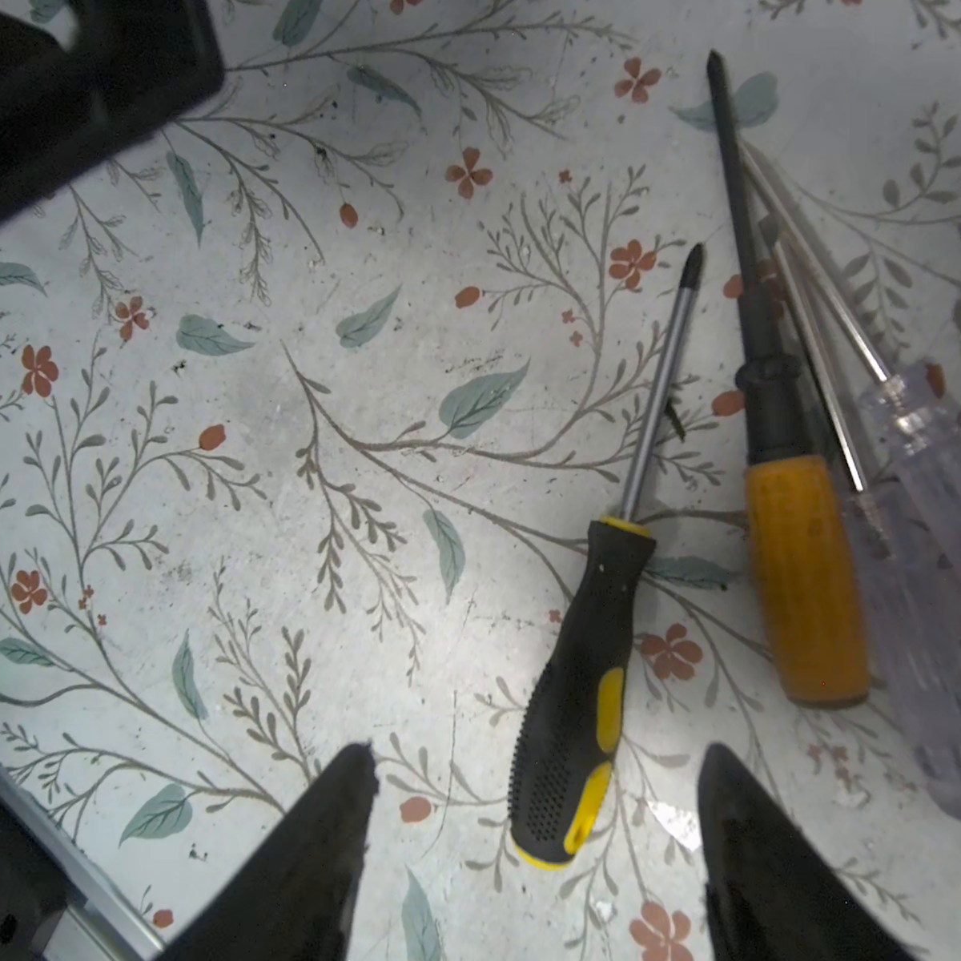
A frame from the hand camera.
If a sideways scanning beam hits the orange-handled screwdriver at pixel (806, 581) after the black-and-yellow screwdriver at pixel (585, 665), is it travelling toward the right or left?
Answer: right
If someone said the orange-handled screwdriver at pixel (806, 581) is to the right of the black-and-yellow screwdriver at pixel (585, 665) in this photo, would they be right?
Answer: yes
